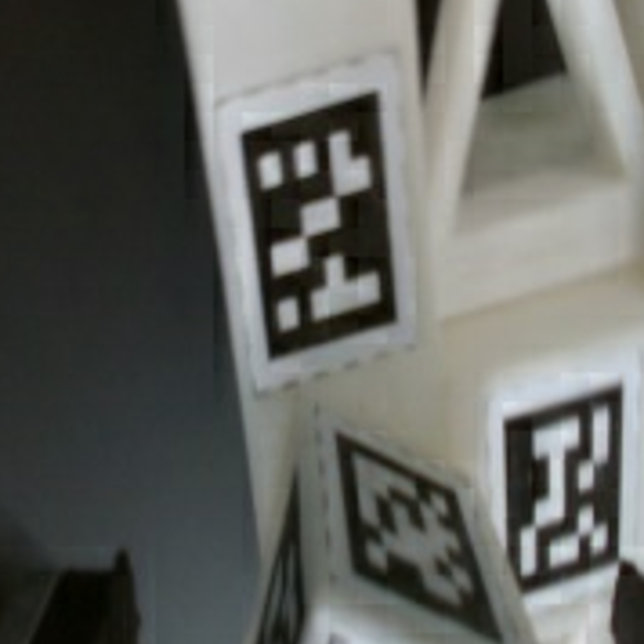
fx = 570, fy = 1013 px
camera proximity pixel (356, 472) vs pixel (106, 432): pixel (356, 472)
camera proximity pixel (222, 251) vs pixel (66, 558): pixel (222, 251)
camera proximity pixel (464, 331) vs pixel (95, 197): pixel (464, 331)
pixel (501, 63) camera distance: 17.5 cm
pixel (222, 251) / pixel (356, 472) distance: 2.5 cm
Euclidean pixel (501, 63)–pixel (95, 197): 12.7 cm
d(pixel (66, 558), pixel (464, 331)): 16.4 cm
